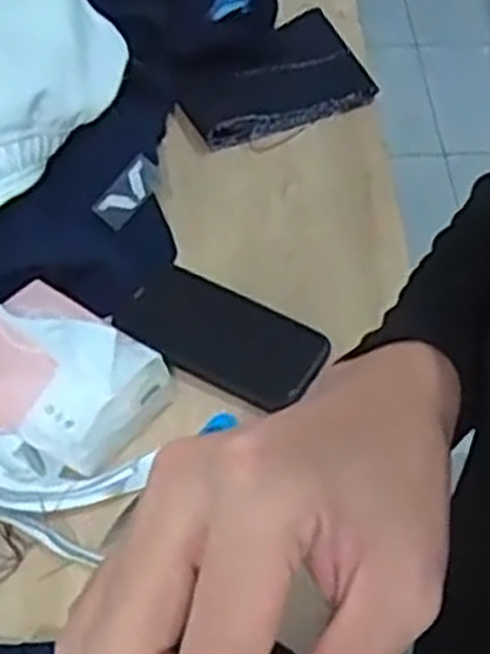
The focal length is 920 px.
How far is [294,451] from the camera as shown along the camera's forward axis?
0.246 meters

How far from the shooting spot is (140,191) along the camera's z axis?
0.724 metres

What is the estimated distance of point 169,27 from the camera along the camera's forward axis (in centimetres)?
85.0

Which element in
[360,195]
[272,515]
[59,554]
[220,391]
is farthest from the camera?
[360,195]

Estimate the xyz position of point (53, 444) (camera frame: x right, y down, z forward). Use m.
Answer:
(-0.122, 0.076, 0.600)

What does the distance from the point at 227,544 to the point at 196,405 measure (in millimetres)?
414

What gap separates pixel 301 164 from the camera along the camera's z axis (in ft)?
2.671

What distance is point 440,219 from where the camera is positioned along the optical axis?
2043 millimetres

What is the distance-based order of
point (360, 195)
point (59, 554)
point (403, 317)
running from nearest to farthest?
point (403, 317)
point (59, 554)
point (360, 195)

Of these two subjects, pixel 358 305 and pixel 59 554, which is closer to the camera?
pixel 59 554

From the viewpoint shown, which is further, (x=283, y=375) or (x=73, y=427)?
(x=283, y=375)

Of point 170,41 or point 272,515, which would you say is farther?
point 170,41

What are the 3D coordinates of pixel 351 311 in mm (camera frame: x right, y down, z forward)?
(83, -12, 704)

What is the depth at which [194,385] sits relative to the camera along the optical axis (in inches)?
25.86

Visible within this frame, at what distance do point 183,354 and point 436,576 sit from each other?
419 mm

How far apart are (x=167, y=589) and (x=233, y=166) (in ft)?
2.023

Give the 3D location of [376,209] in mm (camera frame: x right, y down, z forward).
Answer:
(111, -97, 773)

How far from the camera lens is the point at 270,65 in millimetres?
884

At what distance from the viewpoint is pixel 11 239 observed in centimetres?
71.4

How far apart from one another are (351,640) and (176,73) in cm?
68.1

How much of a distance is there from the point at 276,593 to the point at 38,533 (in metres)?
0.388

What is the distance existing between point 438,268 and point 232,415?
0.846 feet

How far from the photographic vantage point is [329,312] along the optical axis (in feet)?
2.321
